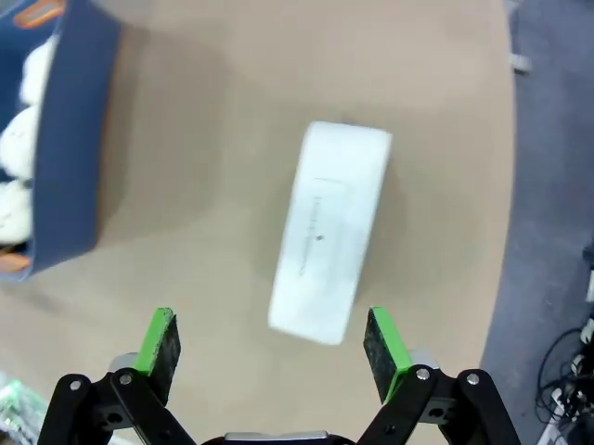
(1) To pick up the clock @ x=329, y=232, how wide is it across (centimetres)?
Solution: Around 4.6 cm
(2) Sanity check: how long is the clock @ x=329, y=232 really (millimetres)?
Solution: Around 126 mm
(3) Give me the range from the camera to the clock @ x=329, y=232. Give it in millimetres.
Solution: Around 183 mm
